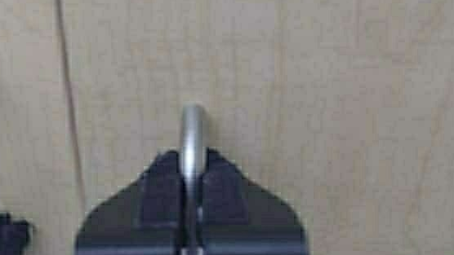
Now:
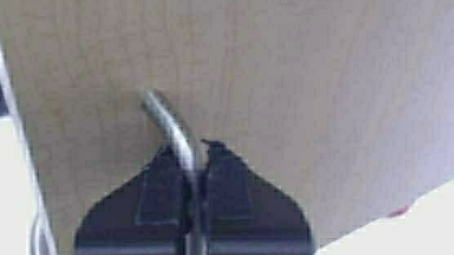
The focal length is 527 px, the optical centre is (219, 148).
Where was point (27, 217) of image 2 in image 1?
out of view
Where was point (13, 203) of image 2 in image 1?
out of view
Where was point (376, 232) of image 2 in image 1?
out of view
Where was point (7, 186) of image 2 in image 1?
out of view
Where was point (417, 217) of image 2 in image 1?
out of view
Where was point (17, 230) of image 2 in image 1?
out of view
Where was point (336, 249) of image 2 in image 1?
out of view
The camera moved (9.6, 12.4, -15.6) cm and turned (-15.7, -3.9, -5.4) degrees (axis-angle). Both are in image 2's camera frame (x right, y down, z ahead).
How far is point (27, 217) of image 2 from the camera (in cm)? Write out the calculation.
Match in image 1: out of view, so can't triangulate
Depth: about 66.8 cm
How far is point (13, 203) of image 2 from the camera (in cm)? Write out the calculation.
Match in image 1: out of view, so can't triangulate
Depth: about 68.2 cm
